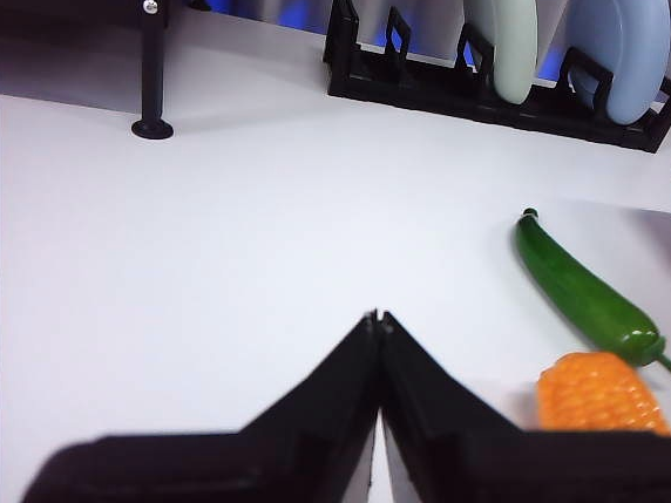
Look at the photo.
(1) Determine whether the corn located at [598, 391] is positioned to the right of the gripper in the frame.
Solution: Yes.
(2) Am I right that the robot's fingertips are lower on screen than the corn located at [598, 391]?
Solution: No.
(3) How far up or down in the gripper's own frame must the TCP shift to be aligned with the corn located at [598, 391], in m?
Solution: 0.068 metres down.
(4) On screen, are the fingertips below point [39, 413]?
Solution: No.
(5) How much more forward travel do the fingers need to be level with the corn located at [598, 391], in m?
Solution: 0.064 metres.
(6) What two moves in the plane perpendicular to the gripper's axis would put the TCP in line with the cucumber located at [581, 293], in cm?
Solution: 12.1 centimetres right; 8.0 centimetres down.
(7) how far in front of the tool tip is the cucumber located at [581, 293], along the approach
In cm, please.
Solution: 16.9 centimetres.
